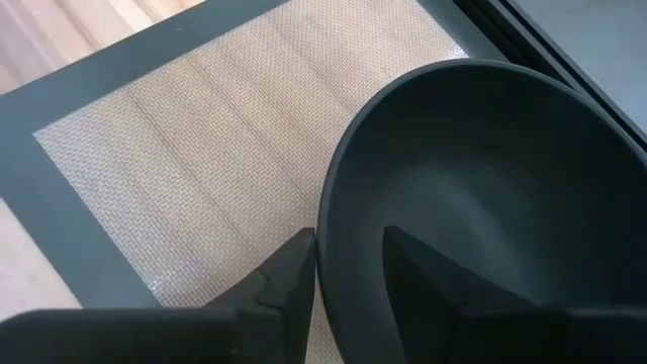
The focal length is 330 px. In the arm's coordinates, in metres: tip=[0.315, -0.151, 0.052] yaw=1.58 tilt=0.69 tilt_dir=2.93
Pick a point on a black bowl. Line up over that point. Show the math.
Black bowl: pixel (485, 192)
Spot straight below the gripper: (319, 258)
Error right in the picture ≈ 0.072 m
Error up in the picture ≈ 0.028 m
Picture right, in the arm's axes = (cos(yaw), sin(yaw)) = (cos(1.58), sin(1.58)) = (-0.009, 1.000)
Picture up, in the arm's axes = (-sin(yaw), cos(yaw)) = (-1.000, -0.009)
Move = error right × picture right + error up × picture up = 0.072 × (-0.009, 1.000) + 0.028 × (-1.000, -0.009) = (-0.029, 0.072) m
Goal = tip + move = (0.315, -0.151) + (-0.029, 0.072) = (0.286, -0.079) m
Length of the move = √((-0.029)² + 0.072²) = 0.078 m
Lined up before moving (within 0.02 m)? 0.078 ≥ 0.02, so no
